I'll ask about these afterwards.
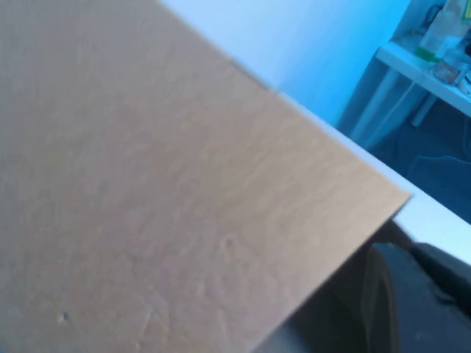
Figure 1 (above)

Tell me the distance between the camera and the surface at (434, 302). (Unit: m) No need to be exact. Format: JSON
{"estimate_m": 0.08}
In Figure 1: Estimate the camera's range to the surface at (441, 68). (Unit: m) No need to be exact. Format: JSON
{"estimate_m": 1.16}
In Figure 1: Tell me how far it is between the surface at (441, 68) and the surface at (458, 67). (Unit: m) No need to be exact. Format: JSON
{"estimate_m": 0.04}
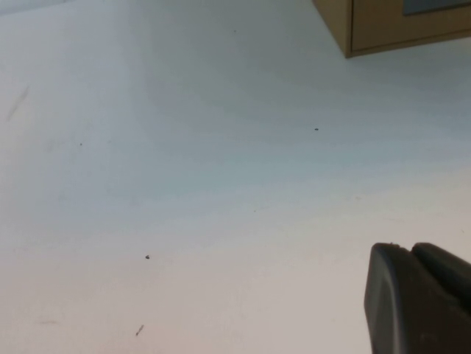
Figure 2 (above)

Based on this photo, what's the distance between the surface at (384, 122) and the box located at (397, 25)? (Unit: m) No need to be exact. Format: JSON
{"estimate_m": 0.12}
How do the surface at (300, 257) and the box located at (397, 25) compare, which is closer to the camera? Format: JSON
{"estimate": "surface at (300, 257)"}
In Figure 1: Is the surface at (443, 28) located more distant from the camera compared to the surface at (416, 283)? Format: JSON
{"estimate": true}
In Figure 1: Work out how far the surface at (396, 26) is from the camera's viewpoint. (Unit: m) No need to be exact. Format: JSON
{"estimate_m": 1.18}
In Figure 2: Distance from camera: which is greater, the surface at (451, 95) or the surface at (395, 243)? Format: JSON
{"estimate": "surface at (451, 95)"}
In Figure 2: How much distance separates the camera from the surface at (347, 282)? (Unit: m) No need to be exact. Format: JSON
{"estimate_m": 0.25}
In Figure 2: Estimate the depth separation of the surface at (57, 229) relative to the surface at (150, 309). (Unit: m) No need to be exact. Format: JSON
{"estimate_m": 0.06}
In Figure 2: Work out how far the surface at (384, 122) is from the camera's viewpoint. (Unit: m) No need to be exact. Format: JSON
{"estimate_m": 0.35}
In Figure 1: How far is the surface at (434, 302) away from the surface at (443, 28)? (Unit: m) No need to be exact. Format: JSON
{"estimate_m": 1.26}
